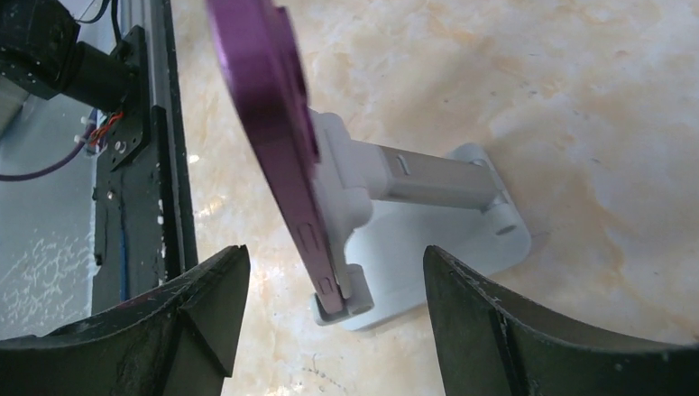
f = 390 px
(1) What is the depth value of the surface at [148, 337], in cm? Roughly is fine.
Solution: 7 cm
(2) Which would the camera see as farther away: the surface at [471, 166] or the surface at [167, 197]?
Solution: the surface at [167, 197]
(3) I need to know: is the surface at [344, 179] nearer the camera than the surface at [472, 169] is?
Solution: yes
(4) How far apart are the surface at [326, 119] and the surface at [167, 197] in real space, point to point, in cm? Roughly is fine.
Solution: 29 cm
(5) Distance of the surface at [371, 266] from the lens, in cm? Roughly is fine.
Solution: 22 cm
